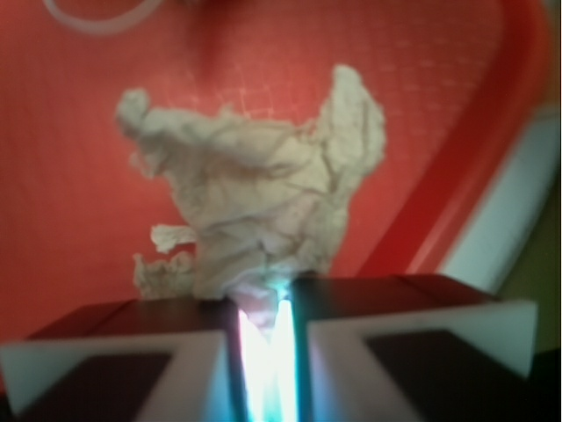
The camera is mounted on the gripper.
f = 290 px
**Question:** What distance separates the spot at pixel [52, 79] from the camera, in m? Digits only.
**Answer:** 0.116

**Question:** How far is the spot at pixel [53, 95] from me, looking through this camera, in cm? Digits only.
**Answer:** 11.7

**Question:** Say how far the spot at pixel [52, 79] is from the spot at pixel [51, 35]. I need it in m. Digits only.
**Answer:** 0.020

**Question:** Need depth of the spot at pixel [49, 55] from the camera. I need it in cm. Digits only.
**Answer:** 11.5

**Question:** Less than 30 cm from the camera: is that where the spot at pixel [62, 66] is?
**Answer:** yes

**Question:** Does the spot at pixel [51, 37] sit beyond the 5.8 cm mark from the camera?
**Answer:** yes

